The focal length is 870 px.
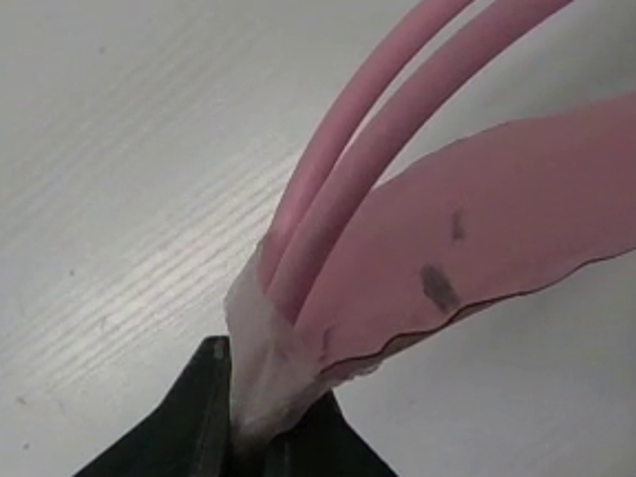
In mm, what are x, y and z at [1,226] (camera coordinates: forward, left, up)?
(352, 130, 5)

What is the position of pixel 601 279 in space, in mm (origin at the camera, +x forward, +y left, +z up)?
(334, -109, -16)

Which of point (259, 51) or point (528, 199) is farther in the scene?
point (259, 51)

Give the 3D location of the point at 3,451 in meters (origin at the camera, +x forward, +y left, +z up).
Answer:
(0.359, 0.133, -0.090)

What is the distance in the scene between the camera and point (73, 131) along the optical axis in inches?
13.65

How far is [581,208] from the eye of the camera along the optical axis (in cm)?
11.3

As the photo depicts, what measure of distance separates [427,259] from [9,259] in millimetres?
280

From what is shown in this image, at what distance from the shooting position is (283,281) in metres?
0.108

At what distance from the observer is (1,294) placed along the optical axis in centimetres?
35.4

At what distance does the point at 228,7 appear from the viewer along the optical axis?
0.338 metres

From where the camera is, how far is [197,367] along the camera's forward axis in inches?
5.01

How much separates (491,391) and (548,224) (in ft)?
0.788

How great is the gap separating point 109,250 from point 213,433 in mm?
260

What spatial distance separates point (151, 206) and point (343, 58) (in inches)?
3.75

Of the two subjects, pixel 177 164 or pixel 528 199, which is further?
pixel 177 164

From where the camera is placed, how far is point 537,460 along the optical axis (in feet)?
1.121

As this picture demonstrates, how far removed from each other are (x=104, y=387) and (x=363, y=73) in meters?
0.164

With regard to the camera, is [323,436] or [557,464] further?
[557,464]

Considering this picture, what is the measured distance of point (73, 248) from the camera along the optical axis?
35.0 centimetres

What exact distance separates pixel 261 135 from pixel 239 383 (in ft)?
0.755

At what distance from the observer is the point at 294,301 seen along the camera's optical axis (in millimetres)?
108
